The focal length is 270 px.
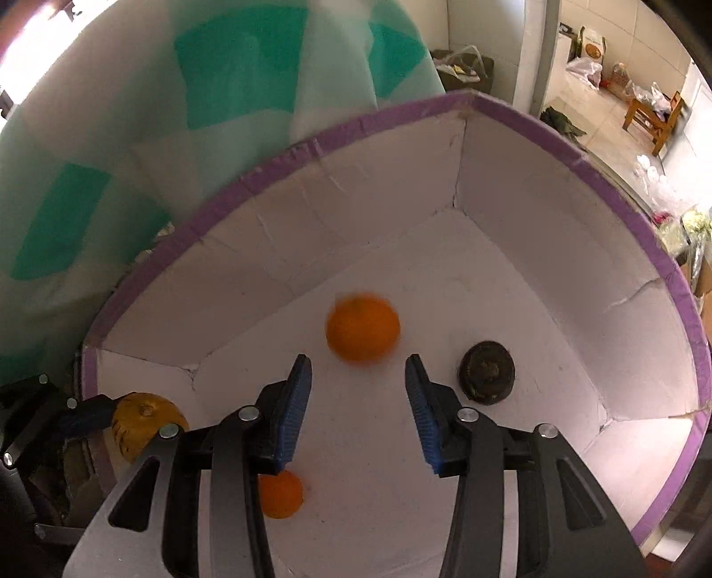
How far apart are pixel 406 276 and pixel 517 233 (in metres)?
0.09

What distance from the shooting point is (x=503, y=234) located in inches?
7.09

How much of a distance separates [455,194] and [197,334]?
236 millimetres

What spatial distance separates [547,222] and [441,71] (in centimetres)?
83.1

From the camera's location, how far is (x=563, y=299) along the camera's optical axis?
0.15 m

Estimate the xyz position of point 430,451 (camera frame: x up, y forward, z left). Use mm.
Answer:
(-48, 71, -22)

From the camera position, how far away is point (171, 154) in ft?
0.32

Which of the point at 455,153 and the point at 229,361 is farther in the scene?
the point at 229,361

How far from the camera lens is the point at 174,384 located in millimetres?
185

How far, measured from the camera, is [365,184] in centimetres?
17.4

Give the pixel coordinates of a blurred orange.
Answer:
(363, 328)

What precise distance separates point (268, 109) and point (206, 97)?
0.108 feet

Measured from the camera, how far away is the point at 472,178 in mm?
170

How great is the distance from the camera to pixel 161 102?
72 millimetres

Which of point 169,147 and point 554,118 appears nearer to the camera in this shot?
point 169,147

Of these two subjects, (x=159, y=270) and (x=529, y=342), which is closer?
(x=159, y=270)

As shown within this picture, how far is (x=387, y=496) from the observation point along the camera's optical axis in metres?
0.15

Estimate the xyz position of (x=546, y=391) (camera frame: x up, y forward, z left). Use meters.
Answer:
(-0.073, 0.161, -0.142)
